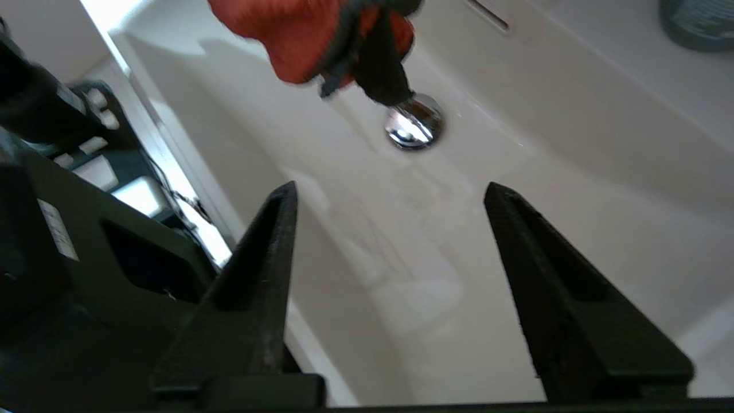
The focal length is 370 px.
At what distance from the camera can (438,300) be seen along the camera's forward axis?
36.8 cm

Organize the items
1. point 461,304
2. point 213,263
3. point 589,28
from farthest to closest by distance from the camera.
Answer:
point 213,263
point 461,304
point 589,28

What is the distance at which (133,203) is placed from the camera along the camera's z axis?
441mm

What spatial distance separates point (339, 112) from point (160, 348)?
1.105ft

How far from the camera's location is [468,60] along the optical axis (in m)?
0.416

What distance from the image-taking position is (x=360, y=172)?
448mm

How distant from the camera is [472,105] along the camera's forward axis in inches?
17.06

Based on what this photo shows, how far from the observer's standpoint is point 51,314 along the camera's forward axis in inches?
7.25

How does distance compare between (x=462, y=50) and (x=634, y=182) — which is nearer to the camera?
(x=634, y=182)

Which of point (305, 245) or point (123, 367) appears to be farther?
point (305, 245)

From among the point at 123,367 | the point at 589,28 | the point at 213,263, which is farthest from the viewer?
the point at 213,263

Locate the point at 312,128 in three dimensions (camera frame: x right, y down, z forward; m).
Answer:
(-0.072, -0.103, 0.481)

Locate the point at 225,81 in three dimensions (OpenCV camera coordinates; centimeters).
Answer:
(-19.5, -17.2, 50.4)

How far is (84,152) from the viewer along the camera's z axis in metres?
0.484

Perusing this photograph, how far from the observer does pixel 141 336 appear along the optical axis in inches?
8.92

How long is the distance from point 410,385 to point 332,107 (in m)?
0.340

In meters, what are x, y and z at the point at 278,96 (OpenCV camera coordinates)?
(-0.121, -0.150, 0.500)

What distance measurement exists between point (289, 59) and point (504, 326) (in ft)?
0.999

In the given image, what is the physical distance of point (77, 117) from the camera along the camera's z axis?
466 millimetres

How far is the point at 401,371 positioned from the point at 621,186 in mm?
258

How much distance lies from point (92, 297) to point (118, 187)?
30.7 cm

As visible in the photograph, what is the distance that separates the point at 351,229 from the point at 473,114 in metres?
0.195

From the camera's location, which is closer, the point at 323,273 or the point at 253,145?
the point at 323,273
